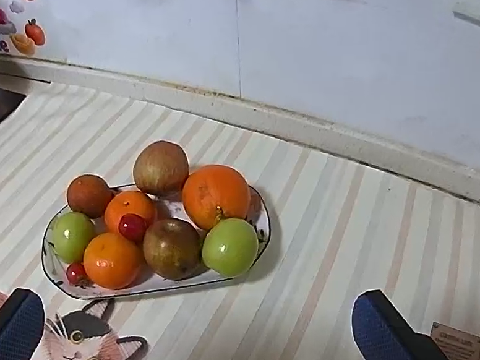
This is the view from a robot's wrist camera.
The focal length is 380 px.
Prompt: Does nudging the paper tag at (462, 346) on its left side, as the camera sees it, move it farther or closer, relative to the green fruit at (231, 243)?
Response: Farther.

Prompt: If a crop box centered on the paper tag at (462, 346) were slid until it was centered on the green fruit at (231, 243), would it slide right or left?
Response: Left.

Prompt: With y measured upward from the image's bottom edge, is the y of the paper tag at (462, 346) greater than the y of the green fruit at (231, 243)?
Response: No.

